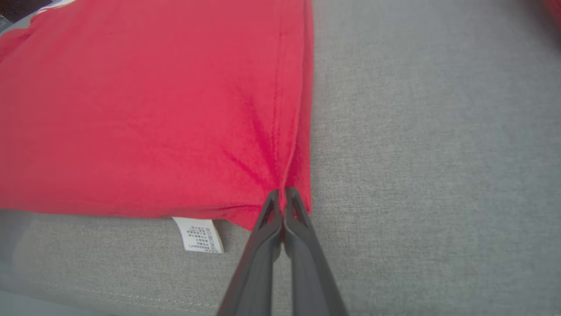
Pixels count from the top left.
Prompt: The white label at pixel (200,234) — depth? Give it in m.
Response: 0.126m

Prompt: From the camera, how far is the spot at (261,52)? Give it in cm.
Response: 15.5cm

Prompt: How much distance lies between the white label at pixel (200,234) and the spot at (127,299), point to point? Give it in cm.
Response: 6.4cm

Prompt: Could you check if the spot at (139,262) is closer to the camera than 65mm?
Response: nope

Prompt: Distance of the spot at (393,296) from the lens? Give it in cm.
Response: 9.7cm

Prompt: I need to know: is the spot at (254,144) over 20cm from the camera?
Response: nope

